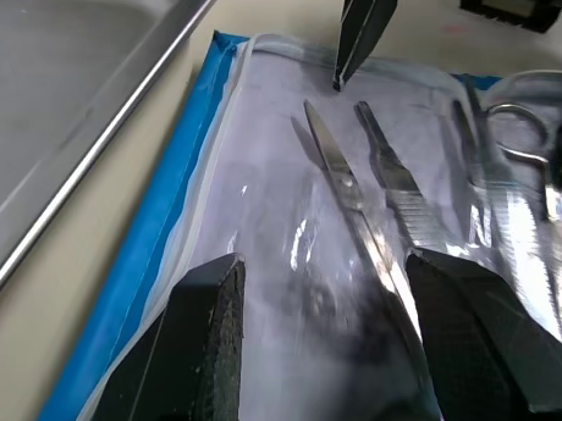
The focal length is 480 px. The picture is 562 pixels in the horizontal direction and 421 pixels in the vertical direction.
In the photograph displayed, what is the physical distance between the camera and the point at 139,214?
0.403 feet

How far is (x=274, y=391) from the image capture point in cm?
10.2

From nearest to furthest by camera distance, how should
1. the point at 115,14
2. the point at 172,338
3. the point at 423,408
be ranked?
1. the point at 172,338
2. the point at 423,408
3. the point at 115,14

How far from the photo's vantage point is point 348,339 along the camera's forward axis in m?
0.11

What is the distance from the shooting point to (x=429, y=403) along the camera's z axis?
0.314 feet

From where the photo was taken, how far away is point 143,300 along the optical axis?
0.350 ft

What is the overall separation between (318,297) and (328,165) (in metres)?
0.04

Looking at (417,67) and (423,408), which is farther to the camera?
(417,67)

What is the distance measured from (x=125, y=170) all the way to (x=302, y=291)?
0.07 meters

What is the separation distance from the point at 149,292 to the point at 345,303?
0.147ft

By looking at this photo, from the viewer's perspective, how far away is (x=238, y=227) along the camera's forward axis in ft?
0.41

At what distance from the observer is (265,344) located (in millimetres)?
107

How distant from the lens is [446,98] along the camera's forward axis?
16.3cm

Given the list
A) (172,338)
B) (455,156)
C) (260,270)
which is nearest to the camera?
(172,338)

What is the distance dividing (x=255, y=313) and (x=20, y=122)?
111 mm

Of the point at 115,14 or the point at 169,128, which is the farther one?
the point at 115,14

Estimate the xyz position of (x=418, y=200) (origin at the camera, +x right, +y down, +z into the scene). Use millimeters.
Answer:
(38, -3, 132)

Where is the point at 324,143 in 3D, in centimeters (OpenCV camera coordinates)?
(1.3, -2.0, 14.5)

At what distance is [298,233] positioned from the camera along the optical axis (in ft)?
0.41

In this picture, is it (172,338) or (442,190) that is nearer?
(172,338)

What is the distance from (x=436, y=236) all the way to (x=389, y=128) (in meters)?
0.04

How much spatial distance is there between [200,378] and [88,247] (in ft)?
0.27

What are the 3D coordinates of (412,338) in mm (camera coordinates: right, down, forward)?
(29, 29, 106)
